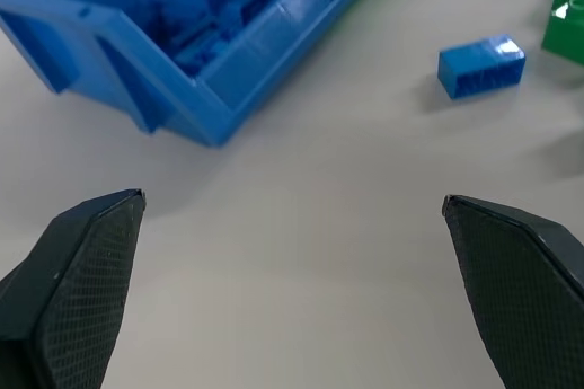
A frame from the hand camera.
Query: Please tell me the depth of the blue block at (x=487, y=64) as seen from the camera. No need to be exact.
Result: 0.20 m.
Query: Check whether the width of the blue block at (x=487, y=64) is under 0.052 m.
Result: Yes.
